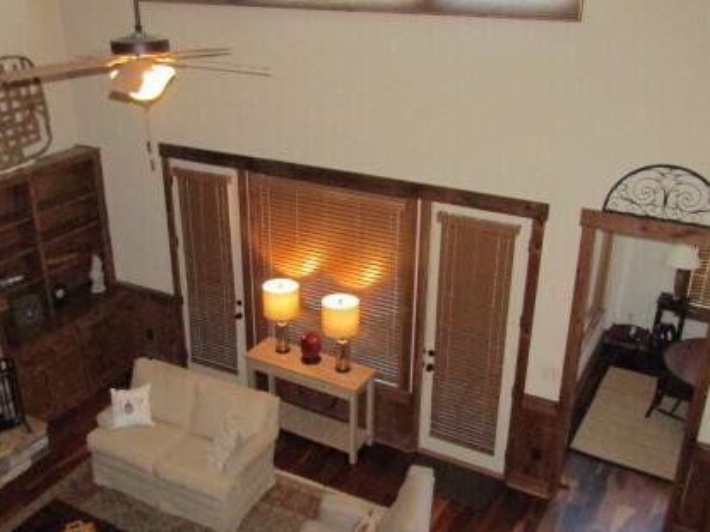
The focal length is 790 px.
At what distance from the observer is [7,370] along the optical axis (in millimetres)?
6527

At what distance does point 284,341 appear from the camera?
697 centimetres

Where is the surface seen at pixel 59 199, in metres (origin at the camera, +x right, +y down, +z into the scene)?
(-2.78, -0.63, 7.35)

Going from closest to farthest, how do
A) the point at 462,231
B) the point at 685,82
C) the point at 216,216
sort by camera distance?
the point at 685,82, the point at 462,231, the point at 216,216

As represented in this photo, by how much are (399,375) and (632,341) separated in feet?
11.1

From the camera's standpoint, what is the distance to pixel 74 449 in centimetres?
681

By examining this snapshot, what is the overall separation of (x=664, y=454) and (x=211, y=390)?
405 cm

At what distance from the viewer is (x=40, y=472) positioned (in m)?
6.52

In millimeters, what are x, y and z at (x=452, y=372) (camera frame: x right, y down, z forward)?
(780, 854, 6430)

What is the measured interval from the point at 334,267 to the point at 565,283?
6.25 ft

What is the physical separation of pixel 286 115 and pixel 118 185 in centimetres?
212

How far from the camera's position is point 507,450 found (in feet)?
21.0

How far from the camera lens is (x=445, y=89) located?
223 inches

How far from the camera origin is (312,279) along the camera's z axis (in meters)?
6.81

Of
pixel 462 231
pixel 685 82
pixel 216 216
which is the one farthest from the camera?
pixel 216 216

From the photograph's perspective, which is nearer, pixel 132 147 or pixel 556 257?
pixel 556 257

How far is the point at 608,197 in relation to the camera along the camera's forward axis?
5.38 m

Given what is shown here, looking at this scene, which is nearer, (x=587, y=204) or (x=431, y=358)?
(x=587, y=204)

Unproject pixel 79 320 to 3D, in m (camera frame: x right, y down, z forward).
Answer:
(-2.57, 0.51, 7.29)

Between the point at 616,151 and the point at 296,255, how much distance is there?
9.05ft

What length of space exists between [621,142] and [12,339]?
206 inches

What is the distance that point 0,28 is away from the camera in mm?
6530
